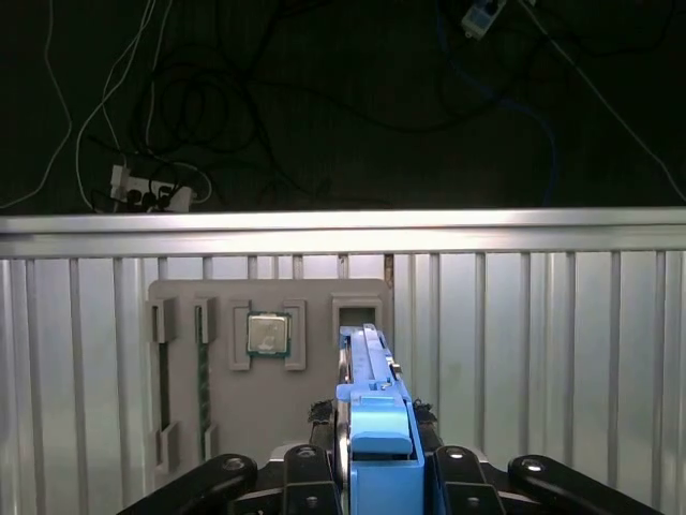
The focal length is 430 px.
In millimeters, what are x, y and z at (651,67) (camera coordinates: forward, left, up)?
(1150, -846, 537)

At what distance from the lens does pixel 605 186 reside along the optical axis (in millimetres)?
1177

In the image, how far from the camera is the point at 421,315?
1.209 feet

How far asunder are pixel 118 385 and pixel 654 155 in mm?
1395

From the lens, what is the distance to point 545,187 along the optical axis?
3.862ft

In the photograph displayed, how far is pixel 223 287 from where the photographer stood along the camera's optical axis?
0.36 metres

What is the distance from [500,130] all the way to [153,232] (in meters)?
1.05

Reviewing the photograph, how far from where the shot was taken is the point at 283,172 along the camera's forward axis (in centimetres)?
117.4

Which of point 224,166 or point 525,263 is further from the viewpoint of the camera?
point 224,166

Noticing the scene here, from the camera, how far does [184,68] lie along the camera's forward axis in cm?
116.5

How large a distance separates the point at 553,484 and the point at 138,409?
37.0 centimetres

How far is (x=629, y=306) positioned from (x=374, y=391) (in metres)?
0.33

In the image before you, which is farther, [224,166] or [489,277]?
[224,166]

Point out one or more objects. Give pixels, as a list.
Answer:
- disk (364, 366)

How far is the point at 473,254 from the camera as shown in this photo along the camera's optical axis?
0.37 m

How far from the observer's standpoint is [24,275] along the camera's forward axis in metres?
0.37

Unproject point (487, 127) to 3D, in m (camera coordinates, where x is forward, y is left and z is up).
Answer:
(1.164, -0.398, 0.374)
